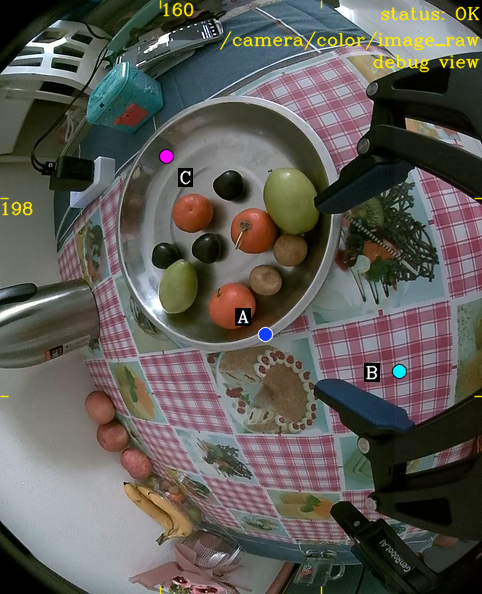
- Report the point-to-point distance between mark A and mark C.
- 21.4 cm
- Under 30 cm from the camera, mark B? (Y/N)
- Y
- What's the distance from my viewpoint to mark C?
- 20.1 cm
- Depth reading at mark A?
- 17.6 cm
